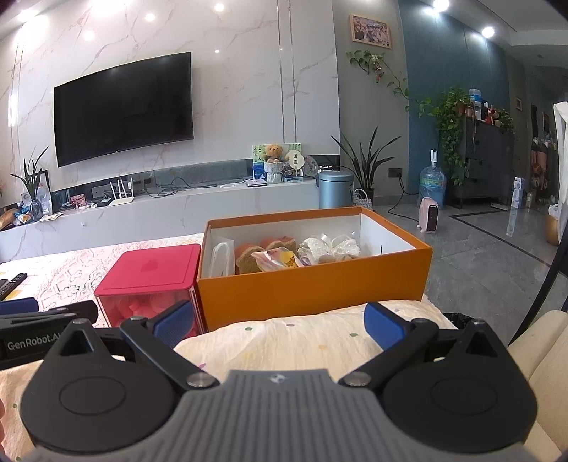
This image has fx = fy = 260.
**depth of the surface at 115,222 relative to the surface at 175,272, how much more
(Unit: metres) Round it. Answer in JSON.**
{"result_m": 1.4}

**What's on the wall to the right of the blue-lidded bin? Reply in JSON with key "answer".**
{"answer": "The bin's lid isn't blue; the bin with a see-through body has a red lid."}

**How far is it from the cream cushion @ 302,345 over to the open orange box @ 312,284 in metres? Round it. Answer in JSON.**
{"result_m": 0.1}

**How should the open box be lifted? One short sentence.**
Keep it level so the things inside don't spill out.

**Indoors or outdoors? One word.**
Indoors

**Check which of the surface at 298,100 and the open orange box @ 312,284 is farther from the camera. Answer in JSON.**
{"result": "surface at 298,100"}

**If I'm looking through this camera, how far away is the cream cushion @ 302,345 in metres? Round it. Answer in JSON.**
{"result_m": 0.2}

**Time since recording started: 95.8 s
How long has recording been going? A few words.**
95.8 seconds

